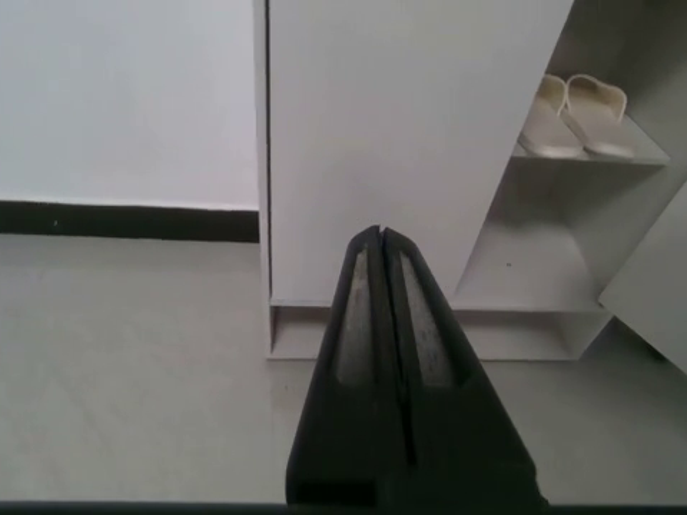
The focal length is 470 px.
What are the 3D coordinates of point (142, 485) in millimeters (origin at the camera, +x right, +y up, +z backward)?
(-247, -280, -570)

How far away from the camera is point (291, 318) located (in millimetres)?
742

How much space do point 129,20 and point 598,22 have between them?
643 mm

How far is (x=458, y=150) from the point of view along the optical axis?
0.461m

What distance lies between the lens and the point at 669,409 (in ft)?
2.399

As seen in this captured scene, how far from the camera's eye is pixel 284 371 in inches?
27.86

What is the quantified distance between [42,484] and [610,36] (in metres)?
0.961

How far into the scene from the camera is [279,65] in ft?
1.248

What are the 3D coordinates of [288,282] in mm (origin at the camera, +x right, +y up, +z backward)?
(-67, -30, -570)

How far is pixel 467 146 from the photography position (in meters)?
0.458

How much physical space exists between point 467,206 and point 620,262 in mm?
296

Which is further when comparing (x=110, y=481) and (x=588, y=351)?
(x=588, y=351)

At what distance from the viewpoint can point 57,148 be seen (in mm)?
737

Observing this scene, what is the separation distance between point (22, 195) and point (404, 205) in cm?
67.4

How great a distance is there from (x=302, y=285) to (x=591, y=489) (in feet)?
1.586

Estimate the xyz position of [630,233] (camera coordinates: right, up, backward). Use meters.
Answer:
(0.392, 0.033, -0.640)

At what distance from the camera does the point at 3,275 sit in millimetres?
775

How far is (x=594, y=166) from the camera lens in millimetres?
724

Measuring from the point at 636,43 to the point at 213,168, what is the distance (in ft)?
2.134
